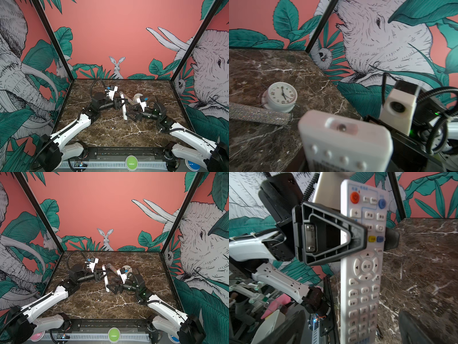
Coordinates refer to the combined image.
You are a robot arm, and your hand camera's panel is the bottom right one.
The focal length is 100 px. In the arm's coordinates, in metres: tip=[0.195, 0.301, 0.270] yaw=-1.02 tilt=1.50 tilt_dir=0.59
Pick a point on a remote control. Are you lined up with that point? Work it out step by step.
Remote control: at (363, 276)
Going straight down, the gripper lands at: (349, 316)
Offset right in the image ≈ 0.027 m
Offset up in the image ≈ 0.019 m
Image right, in the arm's axes = (cos(yaw), sin(yaw)) = (cos(-1.02), sin(-1.02)) = (0.523, -0.852)
Image up, in the arm's axes = (-sin(yaw), cos(yaw)) = (0.852, 0.523)
Move = offset right × image right + offset up × image up = 0.027 × (0.523, -0.852) + 0.019 × (0.852, 0.523) = (0.030, -0.013) m
Goal = tip + move = (0.195, 0.301) + (0.030, -0.013) = (0.225, 0.288) m
Distance to move = √(0.030² + (-0.013)²) = 0.033 m
Lined up (within 0.02 m)? 0.033 ≥ 0.02, so no
